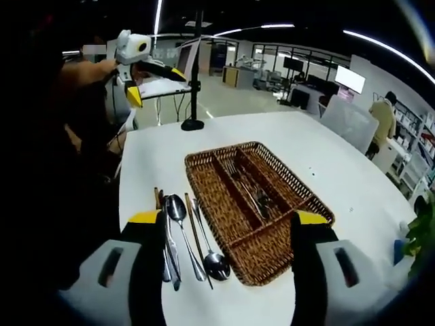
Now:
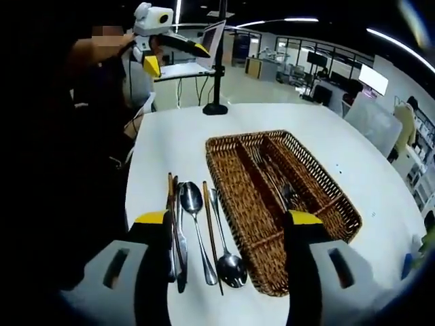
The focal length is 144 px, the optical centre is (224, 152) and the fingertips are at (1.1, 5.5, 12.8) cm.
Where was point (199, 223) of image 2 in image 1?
[185, 229]
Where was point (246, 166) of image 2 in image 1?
[221, 177]
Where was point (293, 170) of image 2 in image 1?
[264, 178]
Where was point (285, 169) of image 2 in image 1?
[258, 177]
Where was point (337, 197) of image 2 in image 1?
[308, 198]
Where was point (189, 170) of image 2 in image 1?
[172, 184]
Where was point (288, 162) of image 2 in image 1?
[259, 171]
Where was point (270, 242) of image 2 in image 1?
[248, 240]
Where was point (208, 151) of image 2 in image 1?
[187, 166]
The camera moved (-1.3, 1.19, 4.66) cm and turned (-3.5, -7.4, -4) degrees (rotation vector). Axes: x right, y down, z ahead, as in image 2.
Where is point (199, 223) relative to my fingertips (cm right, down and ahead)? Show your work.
Match in image 1: (185, 229)
Lens distortion: too large to triangulate
Depth by eye ≈ 23.0 cm
Right of the camera ≈ -4.5 cm
Down from the camera ≈ 12.8 cm
From the fingertips = (right, down, depth) - fingertips = (-4.5, 12.8, 23.0) - (1.1, 5.5, 12.8) = (-5.6, 7.3, 10.2) cm
Would closing now pinch that exact spot? no
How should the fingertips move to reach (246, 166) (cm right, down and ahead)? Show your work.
Match in image 1: (221, 177)
Lens distortion: small
With the camera's turn undone = (221, 177) rotated by (3.5, 7.4, 4) degrees = (238, 168)
Parallax in x = 238 - 246 = -8 px, too small to triangulate
Depth by eye ≈ 33.5 cm
Right of the camera = (x - centre x) * depth / focal length = (246 - 224) * 33.5 / 144 = 5.1 cm
Down from the camera = (y - centre y) * depth / focal length = (166 - 152) * 33.5 / 144 = 3.3 cm
From the fingertips = (right, down, depth) - fingertips = (5.1, 3.3, 33.5) - (1.1, 5.5, 12.8) = (4.0, -2.2, 20.7) cm
Would closing now pinch that exact spot? no
